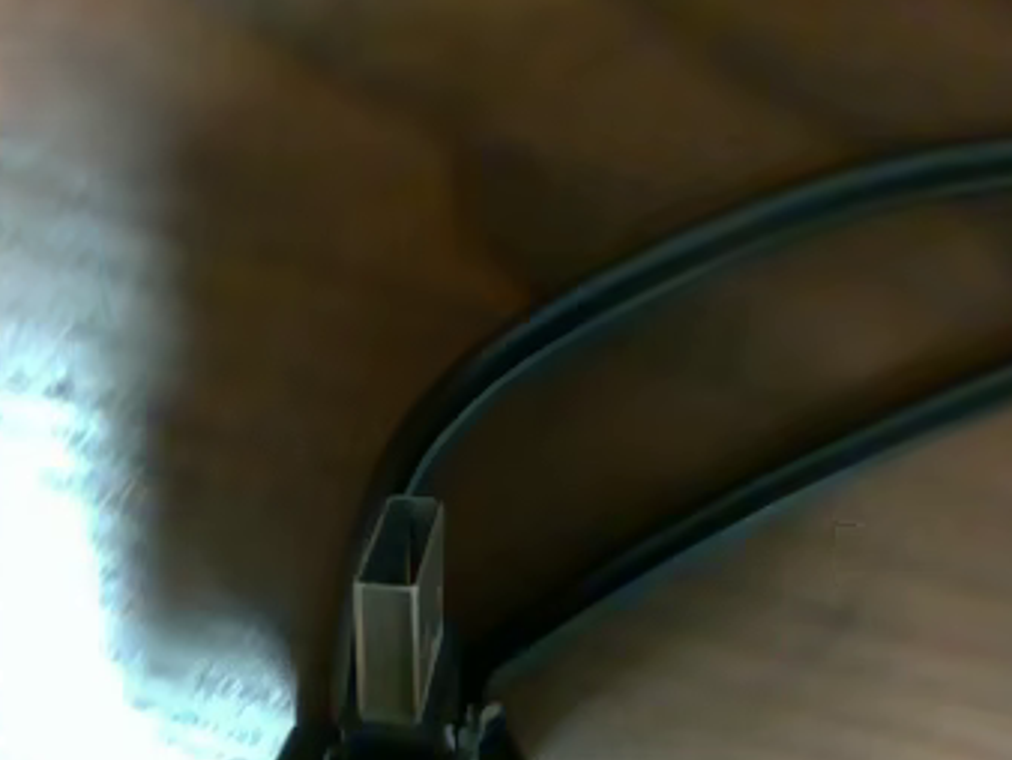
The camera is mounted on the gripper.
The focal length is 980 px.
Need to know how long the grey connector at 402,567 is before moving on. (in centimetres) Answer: 1.9 cm.
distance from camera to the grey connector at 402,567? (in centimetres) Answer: 7.9 cm.
